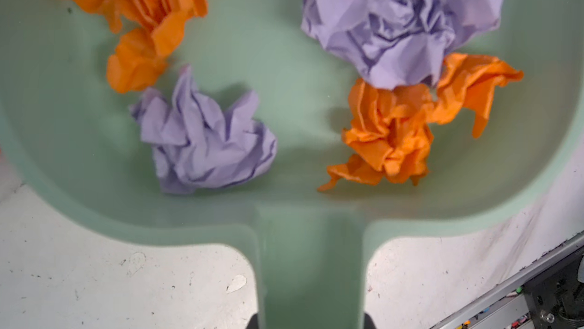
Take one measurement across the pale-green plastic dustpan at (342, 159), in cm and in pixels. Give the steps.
Actual span ≈ 12.8 cm
Endpoints: (9, 159), (565, 159)
Span in pixels = 565 − 9 = 556 px
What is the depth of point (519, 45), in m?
0.09
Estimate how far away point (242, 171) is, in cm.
10.0
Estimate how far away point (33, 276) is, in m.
0.24
